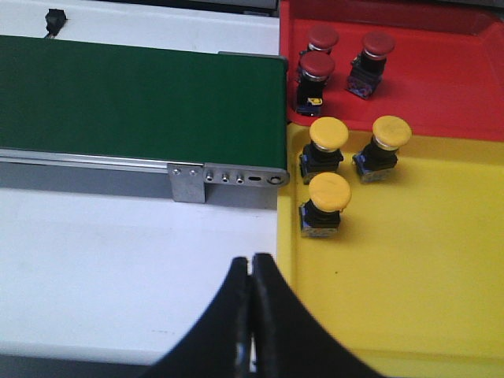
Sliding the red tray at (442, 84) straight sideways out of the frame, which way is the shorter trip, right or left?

Right.

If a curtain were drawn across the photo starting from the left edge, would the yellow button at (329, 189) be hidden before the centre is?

No.

